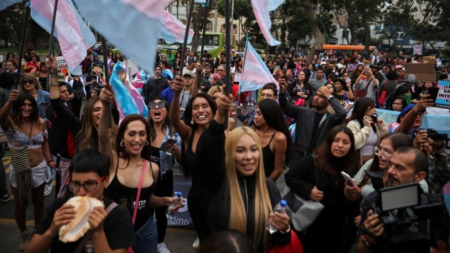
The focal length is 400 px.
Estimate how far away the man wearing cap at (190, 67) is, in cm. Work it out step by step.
Edge pixels: (192, 59), (192, 76)
Physical size ≈ 34.8 cm
Size in pixels = 76 - 59 = 17 px
Distance = focal length · physical size / size in pixels = 400 · 34.8 / 17 = 818.8 cm
